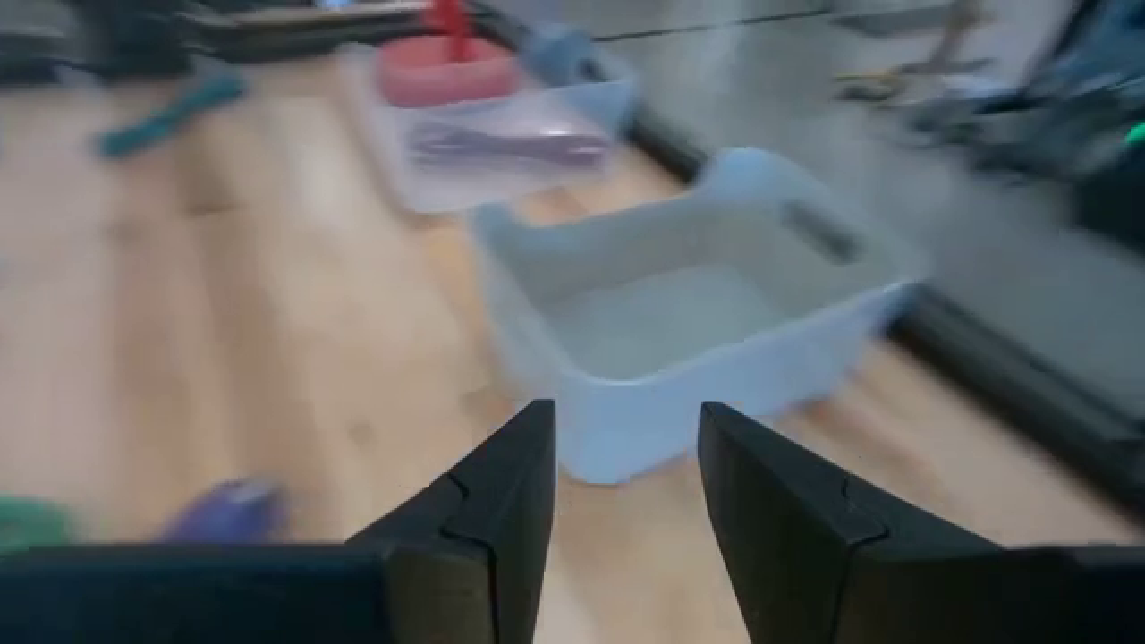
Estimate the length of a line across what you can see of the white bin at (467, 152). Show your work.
True size ≈ 22.8 cm
Opposite edges: (365, 132), (634, 104)
Apparent size = sqrt((634 - 365)^2 + (132 - 104)^2) = 270 px
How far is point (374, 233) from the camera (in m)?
0.402
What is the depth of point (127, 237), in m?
0.380
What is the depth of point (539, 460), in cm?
8.1
